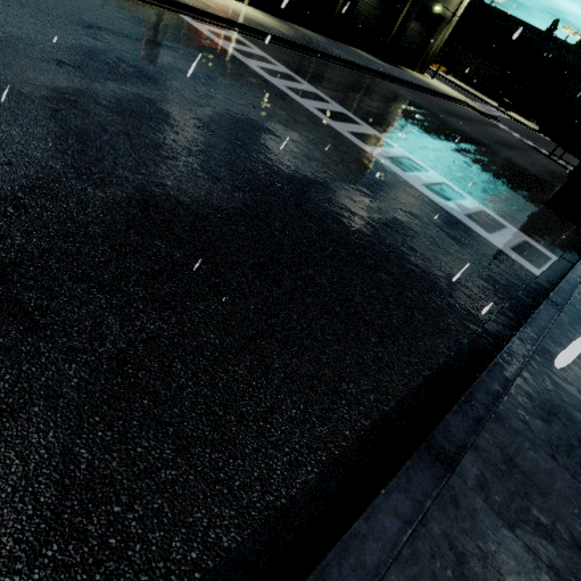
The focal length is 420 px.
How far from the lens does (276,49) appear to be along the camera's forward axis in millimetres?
18944

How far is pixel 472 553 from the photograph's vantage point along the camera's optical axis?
3168 mm

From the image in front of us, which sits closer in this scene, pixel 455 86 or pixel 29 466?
pixel 29 466

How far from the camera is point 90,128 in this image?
20.2 ft

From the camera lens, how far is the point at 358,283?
245 inches

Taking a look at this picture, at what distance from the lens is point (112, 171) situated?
5.50 metres

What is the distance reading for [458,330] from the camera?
648 centimetres

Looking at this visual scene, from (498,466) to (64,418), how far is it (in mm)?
3838

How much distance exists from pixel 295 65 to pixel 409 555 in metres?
18.5

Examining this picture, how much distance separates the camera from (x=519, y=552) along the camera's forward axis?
3389 millimetres

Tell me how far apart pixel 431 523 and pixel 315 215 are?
5.18 meters

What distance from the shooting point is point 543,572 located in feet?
11.0

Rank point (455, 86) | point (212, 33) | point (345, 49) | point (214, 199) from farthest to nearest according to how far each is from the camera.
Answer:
point (455, 86) > point (345, 49) > point (212, 33) > point (214, 199)

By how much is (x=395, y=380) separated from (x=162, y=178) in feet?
13.5

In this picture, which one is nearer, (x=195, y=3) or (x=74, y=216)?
(x=74, y=216)

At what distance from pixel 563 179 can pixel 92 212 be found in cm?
3142

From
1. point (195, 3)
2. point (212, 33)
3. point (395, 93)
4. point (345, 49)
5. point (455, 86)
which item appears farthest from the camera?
point (455, 86)

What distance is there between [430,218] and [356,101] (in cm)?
956

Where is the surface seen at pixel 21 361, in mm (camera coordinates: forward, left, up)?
(2926, 1983, -526)

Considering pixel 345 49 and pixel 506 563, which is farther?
pixel 345 49

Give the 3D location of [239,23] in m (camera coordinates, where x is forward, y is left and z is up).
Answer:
(18.20, 2.21, 10.88)

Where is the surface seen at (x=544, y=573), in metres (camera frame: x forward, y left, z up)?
(3.34, -1.97, -2.22)

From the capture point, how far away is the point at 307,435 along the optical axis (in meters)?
3.64
